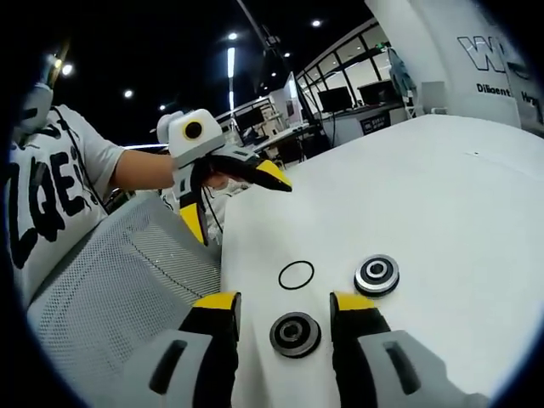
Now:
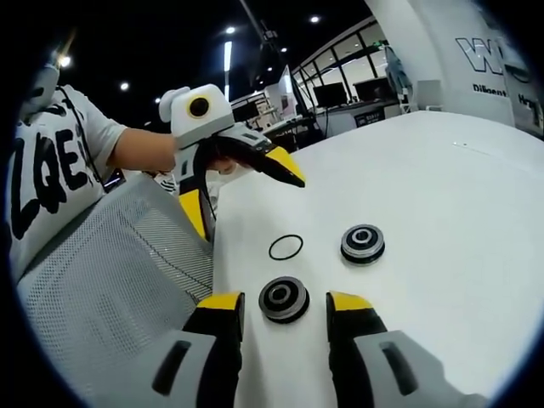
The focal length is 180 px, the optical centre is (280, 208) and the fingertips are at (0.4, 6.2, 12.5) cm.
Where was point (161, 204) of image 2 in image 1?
[164, 221]
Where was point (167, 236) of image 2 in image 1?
[170, 253]
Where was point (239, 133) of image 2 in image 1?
[230, 151]
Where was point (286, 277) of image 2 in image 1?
[297, 313]
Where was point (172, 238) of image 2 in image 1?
[176, 254]
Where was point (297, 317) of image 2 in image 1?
[309, 352]
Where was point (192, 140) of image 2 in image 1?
[188, 160]
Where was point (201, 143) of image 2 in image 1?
[196, 162]
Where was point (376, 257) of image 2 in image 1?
[391, 290]
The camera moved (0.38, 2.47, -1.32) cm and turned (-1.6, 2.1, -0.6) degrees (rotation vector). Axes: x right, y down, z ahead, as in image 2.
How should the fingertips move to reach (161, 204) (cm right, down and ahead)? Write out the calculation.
Match in image 1: (164, 221)
Lens distortion: too large to triangulate
Depth by eye ≈ 26.4 cm
Right of the camera ≈ -20.6 cm
Down from the camera ≈ -0.6 cm
From the fingertips = (right, down, depth) − fingertips = (-20.6, -0.6, 26.4) − (0.4, 6.2, 12.5) = (-21.0, -6.8, 13.9) cm
Between the fingers? no
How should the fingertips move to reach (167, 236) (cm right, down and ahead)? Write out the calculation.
Match in image 1: (170, 253)
Lens distortion: too large to triangulate
Depth by eye ≈ 23.0 cm
Right of the camera ≈ -17.1 cm
Down from the camera ≈ 4.3 cm
From the fingertips = (right, down, depth) − fingertips = (-17.1, 4.3, 23.0) − (0.4, 6.2, 12.5) = (-17.5, -1.9, 10.5) cm
Between the fingers? no
